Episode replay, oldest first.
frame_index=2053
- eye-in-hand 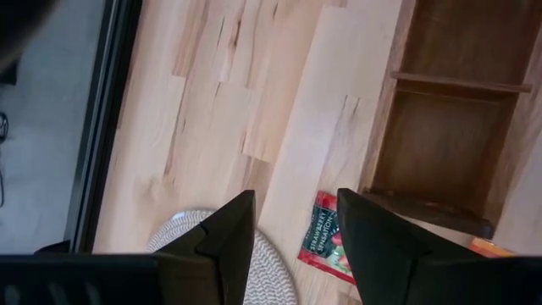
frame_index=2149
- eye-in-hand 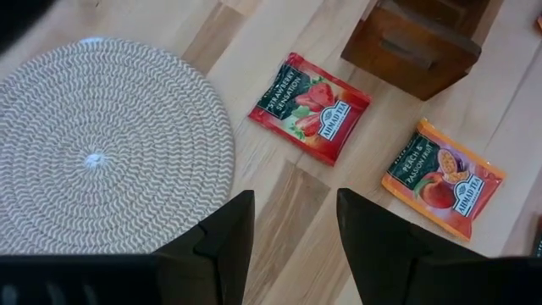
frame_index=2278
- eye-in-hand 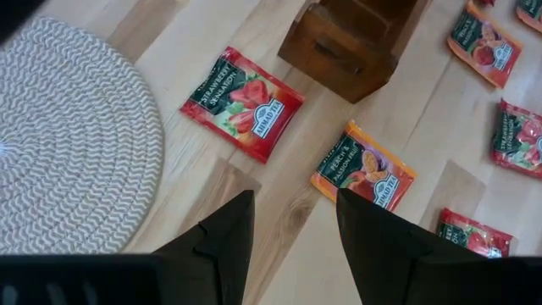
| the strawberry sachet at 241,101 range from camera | 21.1 centimetres |
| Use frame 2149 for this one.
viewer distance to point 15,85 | 20.7 centimetres |
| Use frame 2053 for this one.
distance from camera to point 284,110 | 25.5 centimetres |
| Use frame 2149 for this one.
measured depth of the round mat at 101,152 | 20.0 centimetres |
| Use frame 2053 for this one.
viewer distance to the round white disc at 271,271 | 25.6 centimetres |
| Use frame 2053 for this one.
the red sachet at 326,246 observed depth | 23.6 centimetres |
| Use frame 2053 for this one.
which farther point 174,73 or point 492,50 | point 174,73 |
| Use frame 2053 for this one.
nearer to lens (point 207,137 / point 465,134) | point 465,134 |
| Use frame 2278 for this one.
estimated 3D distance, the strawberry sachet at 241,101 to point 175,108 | 5.0 centimetres |
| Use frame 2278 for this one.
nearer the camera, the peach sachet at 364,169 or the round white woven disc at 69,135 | the round white woven disc |
